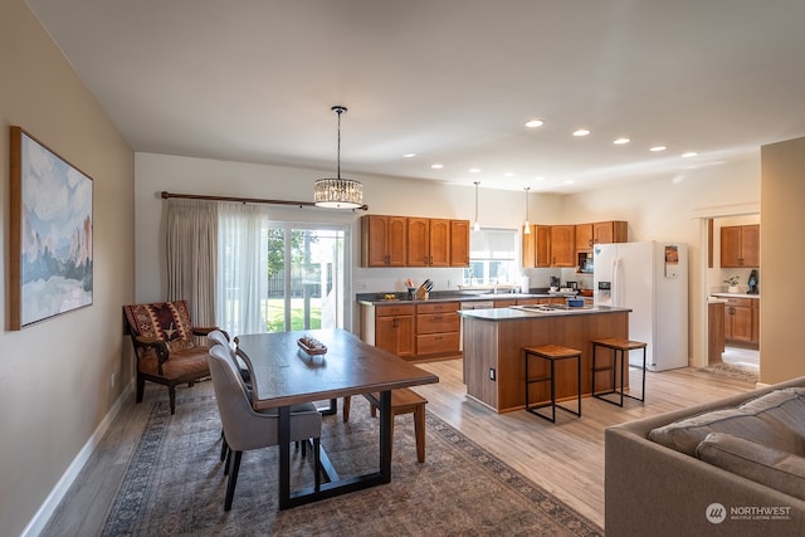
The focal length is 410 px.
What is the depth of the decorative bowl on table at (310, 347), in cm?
297.5
